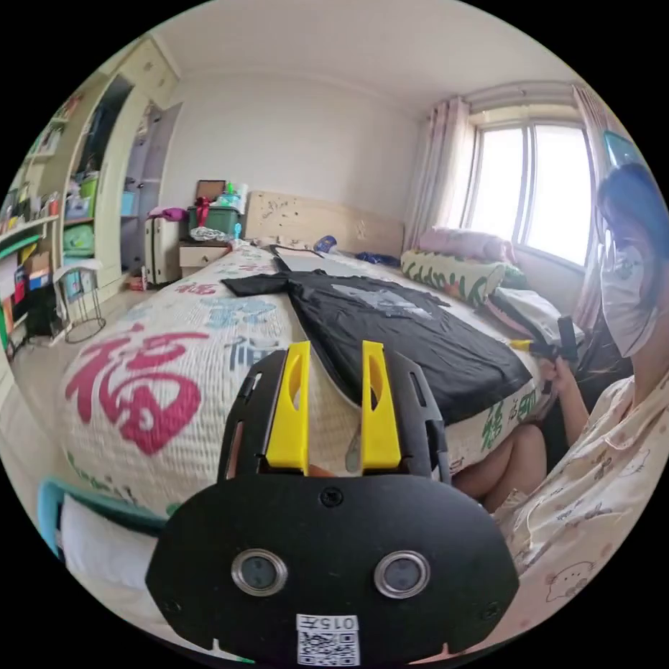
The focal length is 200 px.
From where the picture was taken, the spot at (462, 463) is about 294 millimeters away.
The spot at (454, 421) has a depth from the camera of 254 millimeters.
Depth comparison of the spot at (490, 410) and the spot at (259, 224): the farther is the spot at (259, 224).
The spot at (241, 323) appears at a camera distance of 381 millimeters.
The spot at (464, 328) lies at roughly 554 millimeters from the camera.
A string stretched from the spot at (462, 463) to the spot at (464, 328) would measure 407 millimeters.
